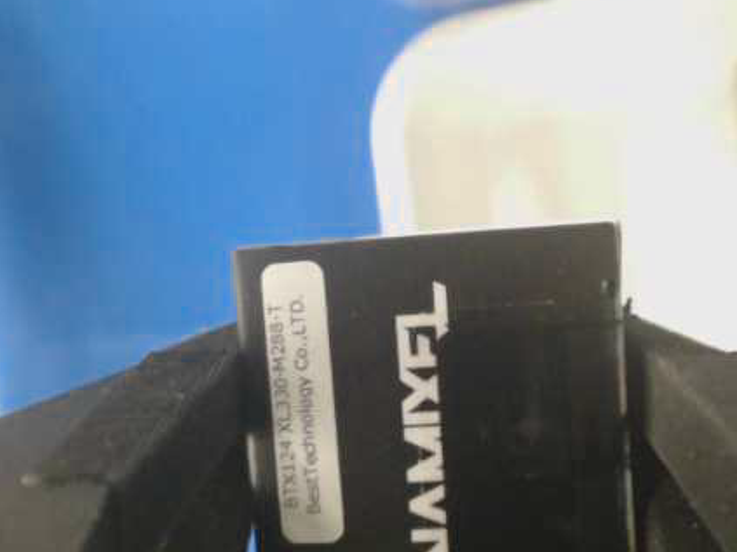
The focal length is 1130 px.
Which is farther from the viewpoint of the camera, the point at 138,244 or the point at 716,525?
the point at 138,244

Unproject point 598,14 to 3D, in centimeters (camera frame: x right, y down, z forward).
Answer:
(6.1, -6.9, 30.2)

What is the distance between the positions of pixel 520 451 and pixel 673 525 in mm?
19

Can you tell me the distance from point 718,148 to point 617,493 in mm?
216

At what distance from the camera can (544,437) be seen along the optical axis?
132 mm

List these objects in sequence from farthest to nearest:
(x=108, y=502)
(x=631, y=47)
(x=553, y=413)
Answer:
1. (x=631, y=47)
2. (x=553, y=413)
3. (x=108, y=502)

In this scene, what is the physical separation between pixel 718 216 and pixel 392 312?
0.709ft

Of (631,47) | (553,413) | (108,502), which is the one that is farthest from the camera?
(631,47)

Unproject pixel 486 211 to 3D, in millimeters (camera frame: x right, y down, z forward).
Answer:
(36, -20, 346)

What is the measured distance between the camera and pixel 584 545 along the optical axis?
0.426 ft

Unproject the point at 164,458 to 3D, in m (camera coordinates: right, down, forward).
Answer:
(-0.020, 0.018, 0.109)

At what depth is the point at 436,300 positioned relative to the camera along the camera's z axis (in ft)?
0.435

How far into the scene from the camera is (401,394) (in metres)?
0.133

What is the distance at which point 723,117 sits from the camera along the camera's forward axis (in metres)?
0.322

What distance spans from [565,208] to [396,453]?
21.7 cm

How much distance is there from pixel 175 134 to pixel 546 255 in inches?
10.80

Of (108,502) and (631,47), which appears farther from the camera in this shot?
(631,47)

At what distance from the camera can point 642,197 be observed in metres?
0.331

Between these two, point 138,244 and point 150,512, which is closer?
point 150,512

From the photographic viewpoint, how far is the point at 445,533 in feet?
0.440

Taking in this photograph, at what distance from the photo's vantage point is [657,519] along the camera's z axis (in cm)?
12.9

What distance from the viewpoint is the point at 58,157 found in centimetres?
40.3

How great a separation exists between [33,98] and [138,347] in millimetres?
95
